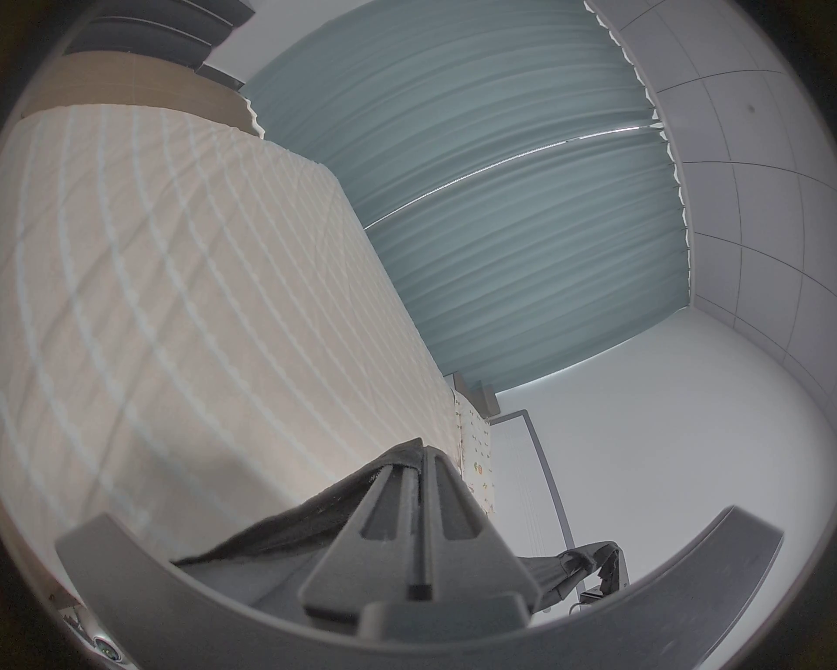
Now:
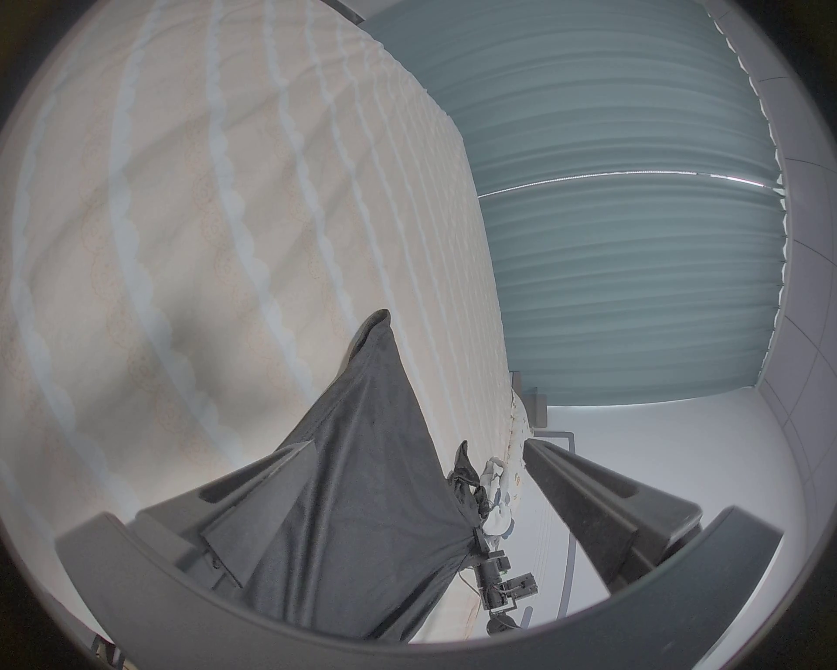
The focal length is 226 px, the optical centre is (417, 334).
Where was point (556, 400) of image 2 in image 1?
[501, 386]
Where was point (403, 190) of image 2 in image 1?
[258, 249]
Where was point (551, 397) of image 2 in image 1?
[496, 384]
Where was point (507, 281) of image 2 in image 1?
[417, 293]
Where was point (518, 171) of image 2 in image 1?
[398, 194]
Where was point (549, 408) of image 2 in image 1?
[498, 395]
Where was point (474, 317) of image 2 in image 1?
[368, 332]
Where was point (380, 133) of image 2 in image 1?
[232, 211]
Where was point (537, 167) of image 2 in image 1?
[415, 185]
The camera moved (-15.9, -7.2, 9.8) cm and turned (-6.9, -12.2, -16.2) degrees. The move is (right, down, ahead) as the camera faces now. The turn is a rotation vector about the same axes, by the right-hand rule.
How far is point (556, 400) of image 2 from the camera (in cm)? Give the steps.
Match in image 1: (501, 386)
Lens distortion: too large to triangulate
Depth ≈ 171.6 cm
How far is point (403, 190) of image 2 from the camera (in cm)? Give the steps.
Match in image 1: (258, 249)
Lens distortion: too large to triangulate
Depth ≈ 33.5 cm
